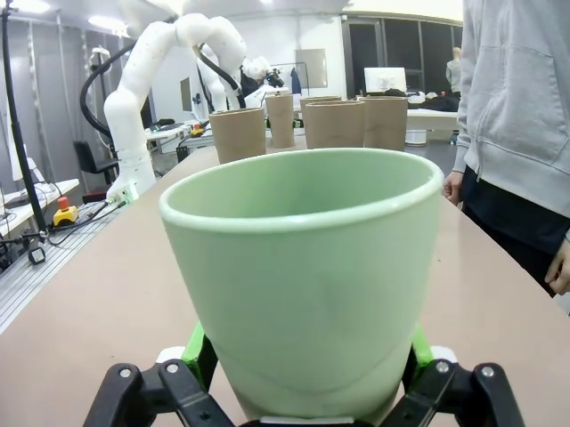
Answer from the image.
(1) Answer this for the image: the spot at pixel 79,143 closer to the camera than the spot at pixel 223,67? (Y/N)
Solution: N
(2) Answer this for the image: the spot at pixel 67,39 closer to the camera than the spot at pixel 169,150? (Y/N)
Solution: N
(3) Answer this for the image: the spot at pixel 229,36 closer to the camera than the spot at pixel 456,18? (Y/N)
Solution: Y
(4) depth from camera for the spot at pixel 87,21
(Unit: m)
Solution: around 3.55 m
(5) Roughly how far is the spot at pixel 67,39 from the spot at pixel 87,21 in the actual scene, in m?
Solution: around 0.59 m
